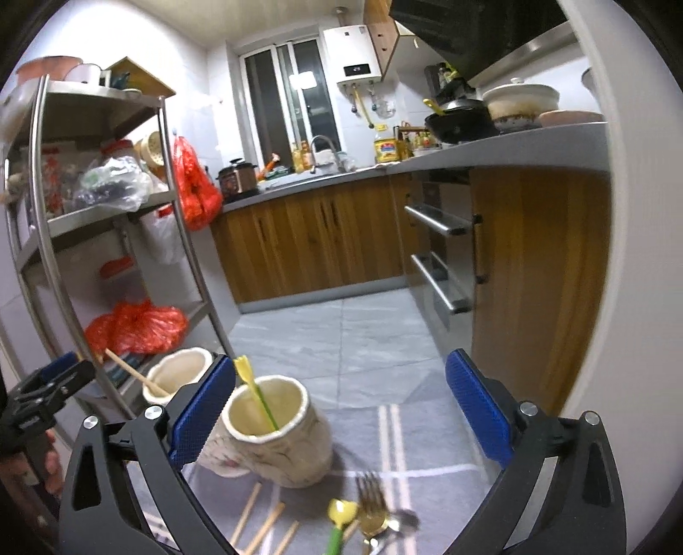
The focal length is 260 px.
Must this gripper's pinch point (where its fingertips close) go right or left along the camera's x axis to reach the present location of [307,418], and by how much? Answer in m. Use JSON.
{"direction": "left", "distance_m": 0.029}

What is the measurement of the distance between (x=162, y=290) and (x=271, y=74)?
2.009 meters

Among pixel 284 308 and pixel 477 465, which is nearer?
pixel 477 465

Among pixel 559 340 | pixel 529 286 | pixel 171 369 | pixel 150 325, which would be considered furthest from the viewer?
pixel 150 325

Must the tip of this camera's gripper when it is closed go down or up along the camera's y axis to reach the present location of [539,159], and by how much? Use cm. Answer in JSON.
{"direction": "up", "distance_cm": 17.2}

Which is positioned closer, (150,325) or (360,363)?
(150,325)

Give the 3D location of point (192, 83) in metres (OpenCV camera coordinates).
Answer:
(-1.120, -1.482, 1.296)

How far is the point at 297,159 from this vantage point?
1940 millimetres

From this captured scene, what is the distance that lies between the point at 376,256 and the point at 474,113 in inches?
41.45

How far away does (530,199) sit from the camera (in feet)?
0.911

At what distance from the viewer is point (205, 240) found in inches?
60.17

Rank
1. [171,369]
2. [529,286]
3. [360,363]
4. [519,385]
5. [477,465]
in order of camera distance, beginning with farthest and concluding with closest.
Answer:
[360,363] → [519,385] → [529,286] → [171,369] → [477,465]

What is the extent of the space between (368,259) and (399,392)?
0.913 meters

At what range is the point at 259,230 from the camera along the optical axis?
1.579 m

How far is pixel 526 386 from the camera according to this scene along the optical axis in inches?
13.41

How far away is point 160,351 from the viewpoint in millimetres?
581

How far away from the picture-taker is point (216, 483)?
204 millimetres

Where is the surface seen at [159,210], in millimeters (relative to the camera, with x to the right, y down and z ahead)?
(-729, -286, 836)

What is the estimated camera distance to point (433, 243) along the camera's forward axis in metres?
0.861

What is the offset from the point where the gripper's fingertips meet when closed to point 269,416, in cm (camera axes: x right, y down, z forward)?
(-6.7, 8.5, 8.1)

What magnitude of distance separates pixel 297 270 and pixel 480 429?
64.72 inches

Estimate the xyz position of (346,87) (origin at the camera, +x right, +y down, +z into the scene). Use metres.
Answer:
(0.036, -1.529, 1.649)

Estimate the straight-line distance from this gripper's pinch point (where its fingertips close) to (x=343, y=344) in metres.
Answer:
1.190

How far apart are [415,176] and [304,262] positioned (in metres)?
0.949

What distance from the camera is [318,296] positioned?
5.726 feet

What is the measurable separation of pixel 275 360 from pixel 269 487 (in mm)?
1102

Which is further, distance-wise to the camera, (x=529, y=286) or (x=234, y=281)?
(x=234, y=281)
